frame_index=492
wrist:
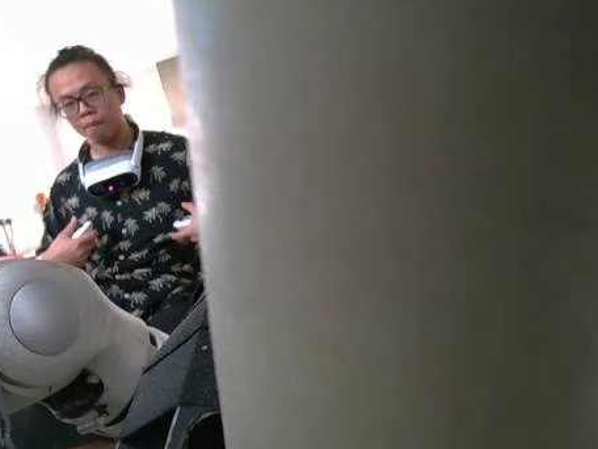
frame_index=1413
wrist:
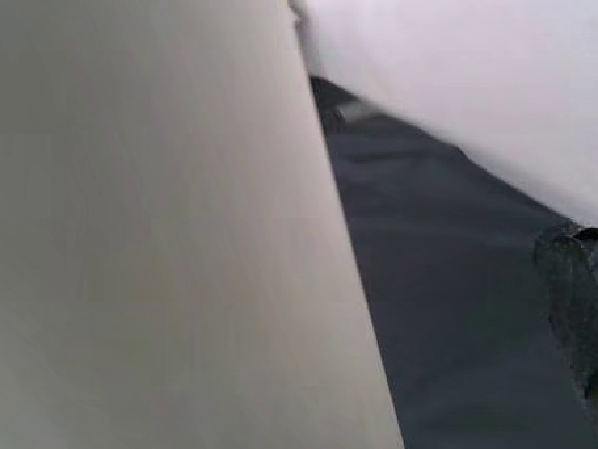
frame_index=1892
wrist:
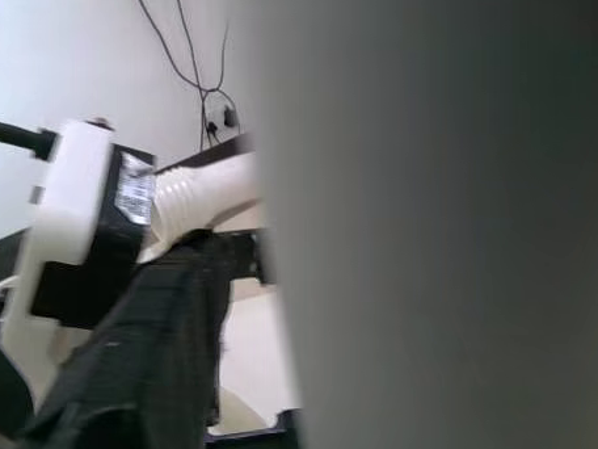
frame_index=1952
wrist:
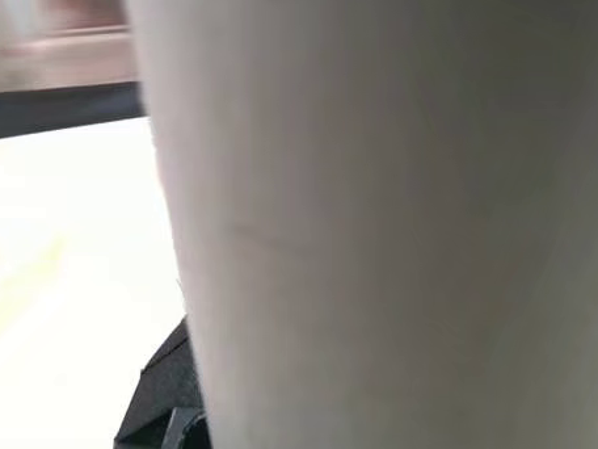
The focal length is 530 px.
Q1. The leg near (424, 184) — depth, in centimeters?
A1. 4 centimetres

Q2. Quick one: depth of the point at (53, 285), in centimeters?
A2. 31 centimetres

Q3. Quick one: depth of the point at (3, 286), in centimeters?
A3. 31 centimetres

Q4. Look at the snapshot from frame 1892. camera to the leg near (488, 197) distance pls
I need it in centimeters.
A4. 5 centimetres

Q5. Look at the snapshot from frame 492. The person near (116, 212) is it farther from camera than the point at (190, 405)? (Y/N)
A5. Y

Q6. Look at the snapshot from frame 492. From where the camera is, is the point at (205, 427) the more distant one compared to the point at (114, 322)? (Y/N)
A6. N

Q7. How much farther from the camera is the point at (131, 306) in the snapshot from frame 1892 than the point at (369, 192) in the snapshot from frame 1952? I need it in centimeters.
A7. 3 centimetres

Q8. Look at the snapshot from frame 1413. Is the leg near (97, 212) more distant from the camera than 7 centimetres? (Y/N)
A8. N

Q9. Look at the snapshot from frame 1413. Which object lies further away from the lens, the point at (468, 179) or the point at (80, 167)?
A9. the point at (468, 179)

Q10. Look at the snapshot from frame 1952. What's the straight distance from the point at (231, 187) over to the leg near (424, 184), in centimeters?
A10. 2 centimetres

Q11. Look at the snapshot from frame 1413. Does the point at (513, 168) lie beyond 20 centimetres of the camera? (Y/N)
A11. Y

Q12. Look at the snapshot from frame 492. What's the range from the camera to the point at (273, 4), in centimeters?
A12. 4 centimetres

